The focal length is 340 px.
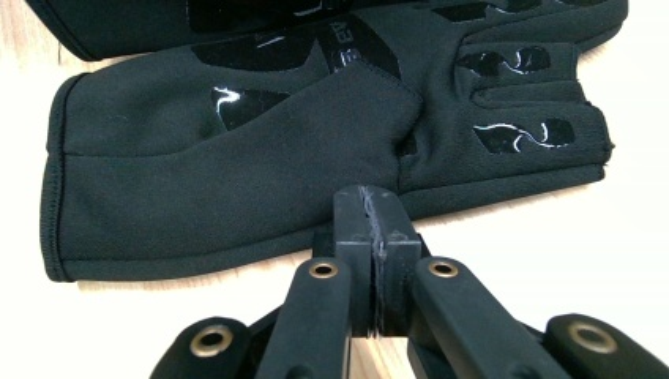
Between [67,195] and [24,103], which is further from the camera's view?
[24,103]

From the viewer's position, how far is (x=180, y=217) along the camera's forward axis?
0.363 feet

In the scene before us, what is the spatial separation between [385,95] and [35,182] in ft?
0.461

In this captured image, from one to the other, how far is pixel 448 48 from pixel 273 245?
0.126m

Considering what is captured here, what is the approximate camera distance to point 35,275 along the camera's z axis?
0.117 meters

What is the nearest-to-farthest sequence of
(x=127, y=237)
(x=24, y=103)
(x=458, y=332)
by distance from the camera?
(x=458, y=332), (x=127, y=237), (x=24, y=103)

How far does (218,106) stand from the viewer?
0.146m

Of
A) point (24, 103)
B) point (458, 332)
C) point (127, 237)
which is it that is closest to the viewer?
point (458, 332)

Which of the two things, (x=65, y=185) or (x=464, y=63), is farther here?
(x=464, y=63)

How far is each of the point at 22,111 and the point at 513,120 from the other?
0.710 ft

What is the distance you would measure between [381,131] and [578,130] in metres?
0.083

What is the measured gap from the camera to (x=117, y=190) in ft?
0.377

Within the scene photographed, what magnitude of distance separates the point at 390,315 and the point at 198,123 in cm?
10.9

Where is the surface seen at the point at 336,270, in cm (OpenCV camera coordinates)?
(0.1, 1.6, 6.8)

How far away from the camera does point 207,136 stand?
137 millimetres

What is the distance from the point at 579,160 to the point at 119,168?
0.176 metres

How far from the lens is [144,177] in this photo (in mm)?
119

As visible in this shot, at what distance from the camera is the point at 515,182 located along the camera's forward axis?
0.134m

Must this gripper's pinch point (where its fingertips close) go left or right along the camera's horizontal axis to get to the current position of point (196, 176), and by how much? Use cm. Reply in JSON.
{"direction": "left", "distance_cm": 5.7}

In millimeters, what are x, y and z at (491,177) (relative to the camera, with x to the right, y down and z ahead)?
(61, -4, 133)

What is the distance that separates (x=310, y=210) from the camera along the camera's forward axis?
120 mm

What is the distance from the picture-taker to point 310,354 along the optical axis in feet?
0.159

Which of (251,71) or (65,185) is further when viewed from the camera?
(251,71)

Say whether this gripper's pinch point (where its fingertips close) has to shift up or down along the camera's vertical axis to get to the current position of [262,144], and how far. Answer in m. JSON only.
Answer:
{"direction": "up", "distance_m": 0.024}

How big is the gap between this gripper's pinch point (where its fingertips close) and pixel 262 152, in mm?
44

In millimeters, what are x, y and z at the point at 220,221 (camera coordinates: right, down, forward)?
(-37, 11, 112)

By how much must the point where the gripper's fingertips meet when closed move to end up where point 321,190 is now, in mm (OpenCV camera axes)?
(-13, -6, 11)
